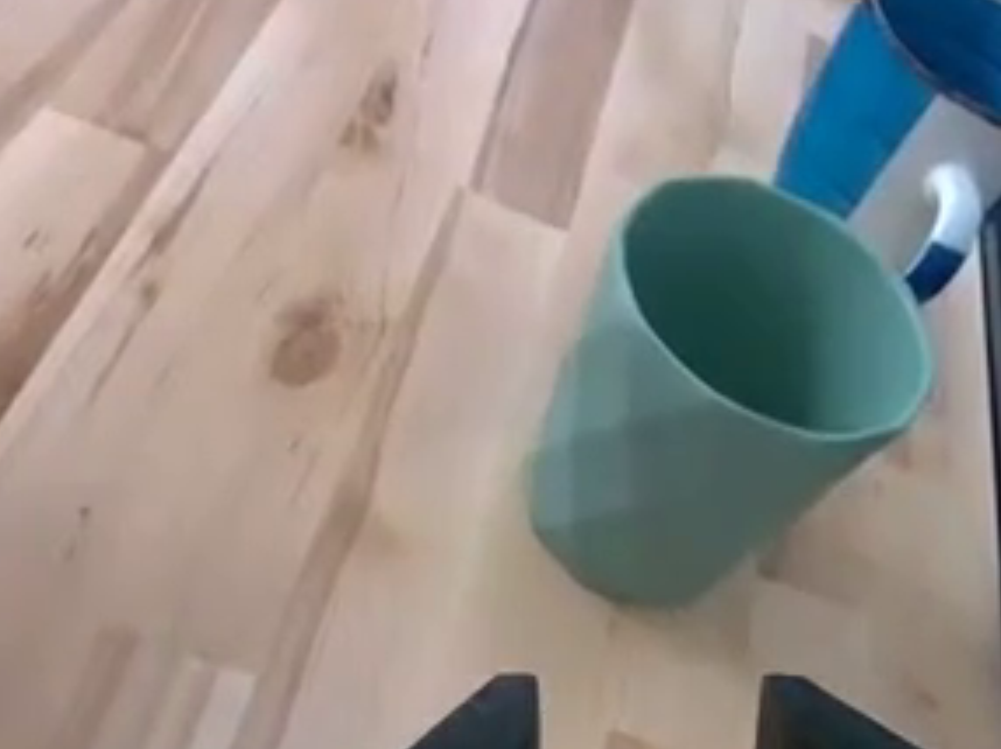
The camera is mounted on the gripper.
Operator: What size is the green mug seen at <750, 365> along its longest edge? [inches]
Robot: 4.7 inches
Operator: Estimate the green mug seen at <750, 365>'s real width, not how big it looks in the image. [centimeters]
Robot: 7.8 centimeters
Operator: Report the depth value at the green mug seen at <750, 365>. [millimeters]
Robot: 334 millimeters
